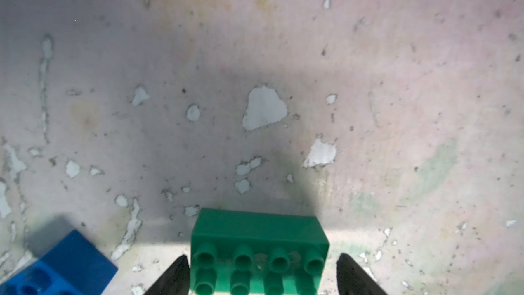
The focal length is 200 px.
[request] The blue brick at (55, 270): move left or right to align with the gripper?
[A] right [B] left
[reply] A
[request] Going by the photo, to move the blue brick at (55, 270) to where the green oblong lego brick at (259, 251) is, would you go right or left?
[A] right [B] left
[reply] A
